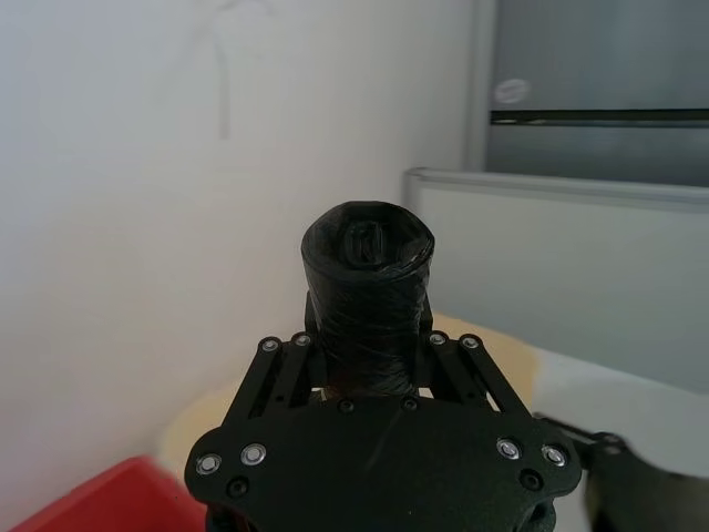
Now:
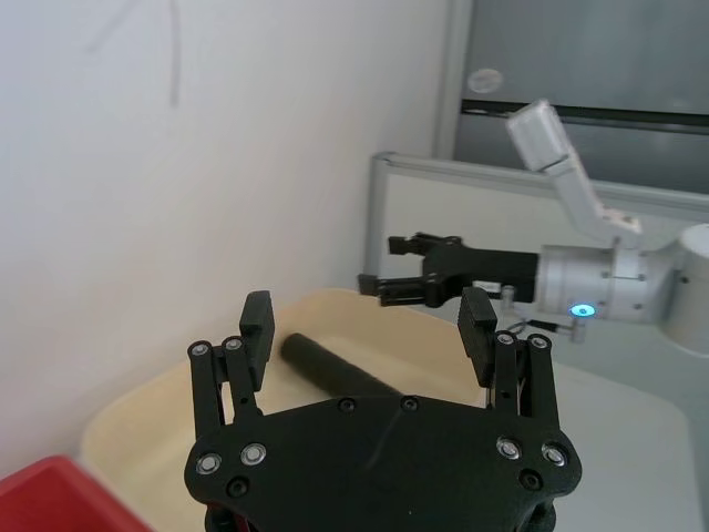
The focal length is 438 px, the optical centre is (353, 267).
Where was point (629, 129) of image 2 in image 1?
[664, 127]
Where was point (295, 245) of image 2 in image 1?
hidden
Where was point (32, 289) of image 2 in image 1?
[112, 311]
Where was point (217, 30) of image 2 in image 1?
[259, 71]
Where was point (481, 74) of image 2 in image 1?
[507, 85]
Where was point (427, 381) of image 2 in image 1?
hidden
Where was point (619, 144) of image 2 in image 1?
[654, 143]
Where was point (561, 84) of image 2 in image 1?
[589, 89]
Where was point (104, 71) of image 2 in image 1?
[166, 117]
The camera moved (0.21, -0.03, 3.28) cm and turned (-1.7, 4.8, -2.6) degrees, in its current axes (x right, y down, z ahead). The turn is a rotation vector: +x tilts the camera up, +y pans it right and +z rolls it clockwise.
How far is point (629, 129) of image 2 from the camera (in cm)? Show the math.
In image 1: (664, 127)
Lens distortion: small
Without the rotation = (664, 127) rotated by (1.7, -4.8, 2.6) degrees = (620, 133)
Shift in x = 620 − 629 = -9 px, too small to triangulate
Estimated depth ≈ 88.5 cm
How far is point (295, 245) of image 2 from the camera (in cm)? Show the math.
In image 1: hidden, so can't triangulate
Estimated depth ≈ 66.4 cm
